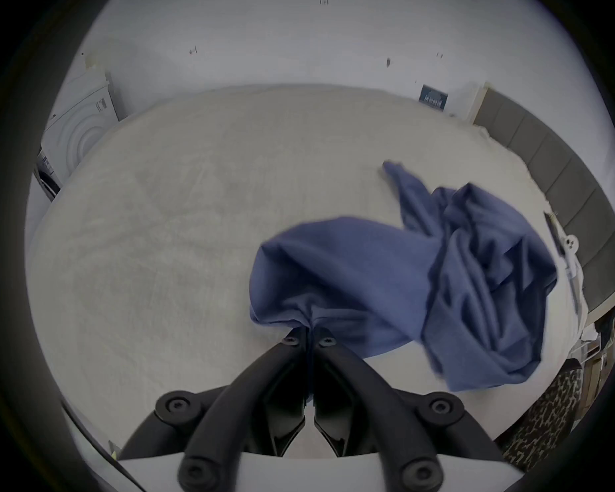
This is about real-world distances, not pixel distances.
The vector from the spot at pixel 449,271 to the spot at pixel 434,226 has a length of 6.0 centimeters.
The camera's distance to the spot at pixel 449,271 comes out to 13.8 centimeters.
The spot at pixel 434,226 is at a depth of 17.6 centimeters.
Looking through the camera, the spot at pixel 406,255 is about 14.8 centimeters away.
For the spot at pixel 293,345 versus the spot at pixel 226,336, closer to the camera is the spot at pixel 293,345.
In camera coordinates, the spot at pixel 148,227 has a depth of 17.1 centimeters.
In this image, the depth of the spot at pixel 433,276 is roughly 14.9 centimeters.
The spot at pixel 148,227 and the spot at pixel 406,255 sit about 27.8 centimeters from each other.
